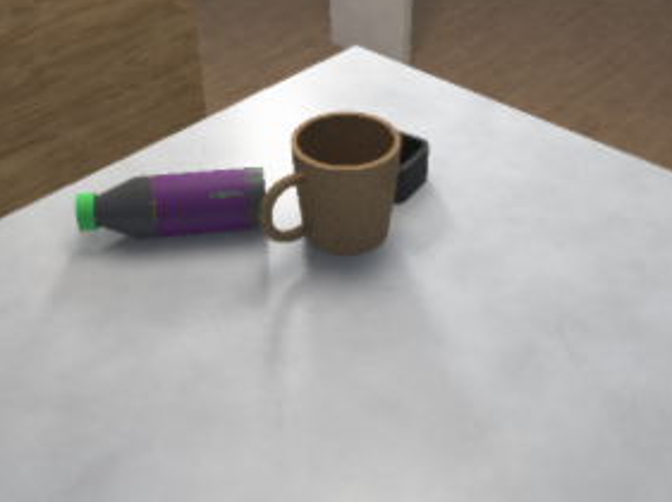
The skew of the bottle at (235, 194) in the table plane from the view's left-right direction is 7 degrees.
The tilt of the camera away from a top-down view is 51 degrees.
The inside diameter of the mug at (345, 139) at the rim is 7.5 cm.
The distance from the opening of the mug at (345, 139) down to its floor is 8.5 cm.
